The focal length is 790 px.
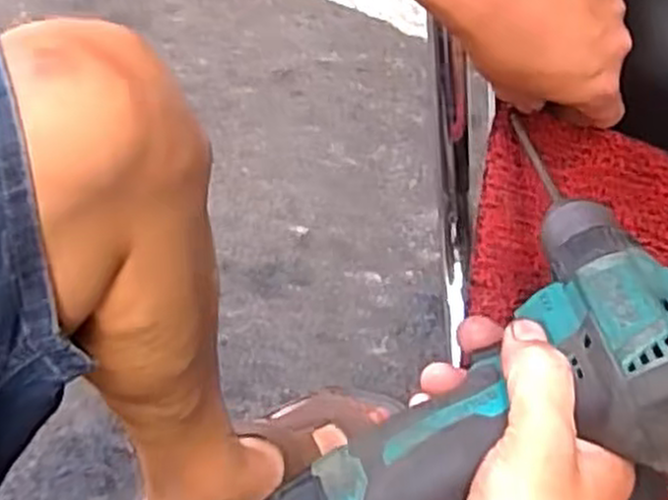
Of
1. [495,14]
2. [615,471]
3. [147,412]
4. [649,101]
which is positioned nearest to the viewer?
[615,471]

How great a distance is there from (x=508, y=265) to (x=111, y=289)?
0.226 metres

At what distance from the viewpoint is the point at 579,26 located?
1.266 ft

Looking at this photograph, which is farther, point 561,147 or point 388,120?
point 388,120

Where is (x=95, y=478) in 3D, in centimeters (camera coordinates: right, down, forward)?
(-22.1, 21.4, 79.7)

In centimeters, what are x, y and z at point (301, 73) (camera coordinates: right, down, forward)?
(-4.3, -25.1, 112.3)

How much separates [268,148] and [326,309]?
0.263m

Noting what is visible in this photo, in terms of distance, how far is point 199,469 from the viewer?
2.065 feet

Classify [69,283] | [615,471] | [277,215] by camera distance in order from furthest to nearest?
[277,215]
[69,283]
[615,471]

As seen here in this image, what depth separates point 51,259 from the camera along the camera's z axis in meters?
0.391

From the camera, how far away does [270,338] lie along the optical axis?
87.8cm

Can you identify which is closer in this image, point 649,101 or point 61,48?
point 61,48

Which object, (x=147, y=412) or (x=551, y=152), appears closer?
(x=551, y=152)

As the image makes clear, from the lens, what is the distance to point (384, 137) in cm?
104.7

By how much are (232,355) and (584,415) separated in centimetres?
60.5

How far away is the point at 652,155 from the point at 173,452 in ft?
1.314

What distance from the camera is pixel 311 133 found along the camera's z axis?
1.059m

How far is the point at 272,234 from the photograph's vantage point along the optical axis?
3.140 ft

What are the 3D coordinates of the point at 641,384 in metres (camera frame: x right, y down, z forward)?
(0.112, 0.049, 0.278)

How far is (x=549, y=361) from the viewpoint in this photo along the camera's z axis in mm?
295

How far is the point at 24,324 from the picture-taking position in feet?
1.328

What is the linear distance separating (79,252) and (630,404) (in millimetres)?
264

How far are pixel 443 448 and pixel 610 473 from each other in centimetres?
6.5
